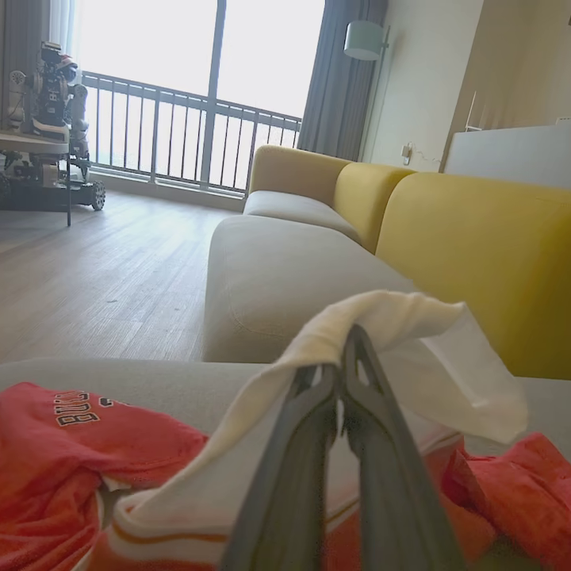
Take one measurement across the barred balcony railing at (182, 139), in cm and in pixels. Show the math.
Actual span: about 71.9 cm
Endpoints: (174, 181), (193, 93)
Apparent span = sqrt((193 - 174)^2 + (181 - 93)^2) = 90 px
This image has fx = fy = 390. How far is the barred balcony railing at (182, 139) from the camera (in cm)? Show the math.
Depth = focal length * actual span / apparent span = 390 * 71.9 / 90 = 311.6 cm
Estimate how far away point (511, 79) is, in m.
1.77
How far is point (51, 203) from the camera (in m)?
2.16
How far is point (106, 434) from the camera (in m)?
0.28
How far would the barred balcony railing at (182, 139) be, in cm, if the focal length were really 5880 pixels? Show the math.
Depth = focal length * actual span / apparent span = 5880 * 71.9 / 90 = 4697.5 cm
